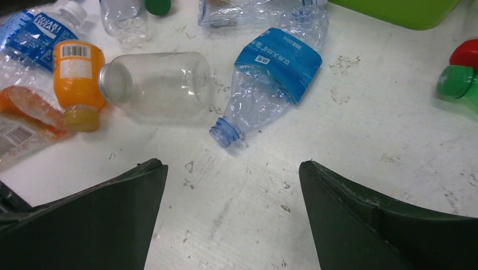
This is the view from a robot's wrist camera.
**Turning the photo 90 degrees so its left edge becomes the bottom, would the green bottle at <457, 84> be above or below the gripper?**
above

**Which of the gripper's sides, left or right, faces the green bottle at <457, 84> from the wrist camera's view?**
right

